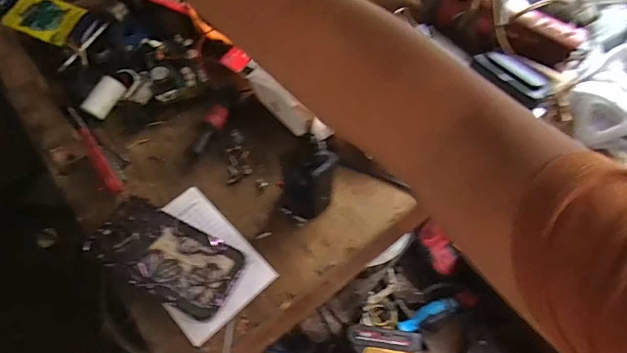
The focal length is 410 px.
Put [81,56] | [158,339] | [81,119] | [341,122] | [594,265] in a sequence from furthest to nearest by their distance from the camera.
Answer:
[81,56] > [81,119] > [158,339] > [341,122] > [594,265]

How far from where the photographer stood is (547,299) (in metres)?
0.18

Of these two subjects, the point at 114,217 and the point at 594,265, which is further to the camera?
the point at 114,217

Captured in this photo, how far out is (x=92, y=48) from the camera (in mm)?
575

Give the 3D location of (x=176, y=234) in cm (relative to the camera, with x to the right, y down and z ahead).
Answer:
(-14.8, 6.2, 43.9)

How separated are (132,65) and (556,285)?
56.1 cm

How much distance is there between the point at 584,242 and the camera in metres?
0.16

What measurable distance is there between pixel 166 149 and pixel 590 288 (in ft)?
1.53

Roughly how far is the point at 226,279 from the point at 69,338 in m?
0.49

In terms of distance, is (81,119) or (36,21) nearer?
(81,119)

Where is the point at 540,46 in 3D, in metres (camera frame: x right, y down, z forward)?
(0.304, -0.174, 0.544)

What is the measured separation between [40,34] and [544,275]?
0.68 m

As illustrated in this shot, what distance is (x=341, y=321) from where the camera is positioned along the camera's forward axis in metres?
0.71

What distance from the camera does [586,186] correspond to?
173 millimetres

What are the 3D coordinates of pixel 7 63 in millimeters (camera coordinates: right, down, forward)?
(-414, -153, 549)

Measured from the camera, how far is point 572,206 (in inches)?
6.75

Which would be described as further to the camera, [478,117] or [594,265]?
[478,117]

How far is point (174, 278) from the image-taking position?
41.2 cm

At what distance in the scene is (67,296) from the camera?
75.1 cm

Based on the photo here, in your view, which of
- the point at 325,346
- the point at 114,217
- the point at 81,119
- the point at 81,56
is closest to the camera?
the point at 114,217

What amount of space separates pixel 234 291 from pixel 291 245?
77 millimetres

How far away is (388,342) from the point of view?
0.60m
